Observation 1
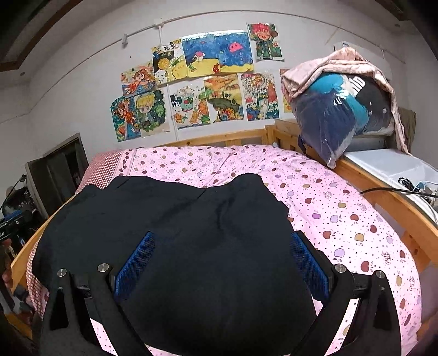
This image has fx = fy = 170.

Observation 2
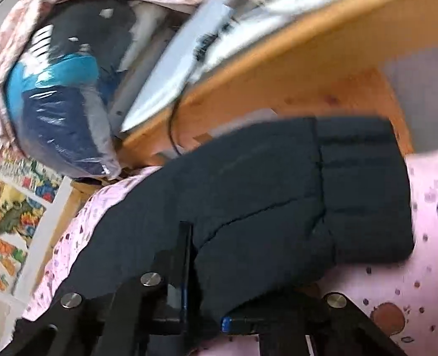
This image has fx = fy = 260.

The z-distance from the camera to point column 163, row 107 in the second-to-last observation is 43.1 in.
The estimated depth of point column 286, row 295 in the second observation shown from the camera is 3.1 in.
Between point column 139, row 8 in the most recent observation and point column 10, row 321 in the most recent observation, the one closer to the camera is point column 139, row 8 in the most recent observation.
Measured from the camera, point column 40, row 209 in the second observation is 36.7 in away.
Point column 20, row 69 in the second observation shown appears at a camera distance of 12.5 in.
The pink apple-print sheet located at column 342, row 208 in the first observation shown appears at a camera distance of 10.3 in.
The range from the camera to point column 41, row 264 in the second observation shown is 34.2 in.
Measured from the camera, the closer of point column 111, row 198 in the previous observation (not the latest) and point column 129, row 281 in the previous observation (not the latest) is point column 129, row 281 in the previous observation (not the latest).
